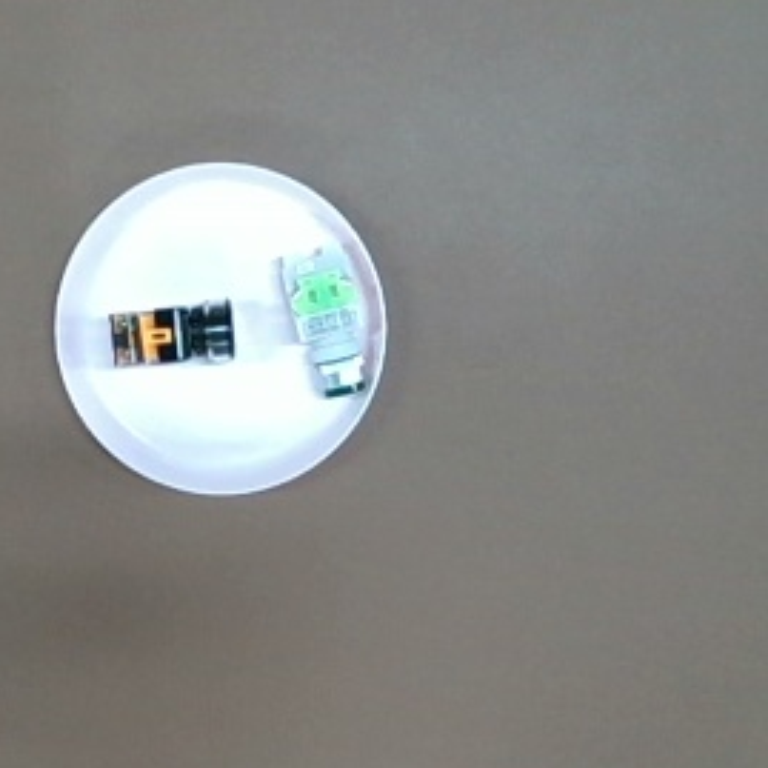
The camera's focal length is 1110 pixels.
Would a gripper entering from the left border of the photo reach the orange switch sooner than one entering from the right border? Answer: Yes.
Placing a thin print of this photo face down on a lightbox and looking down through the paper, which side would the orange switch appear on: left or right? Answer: Right.
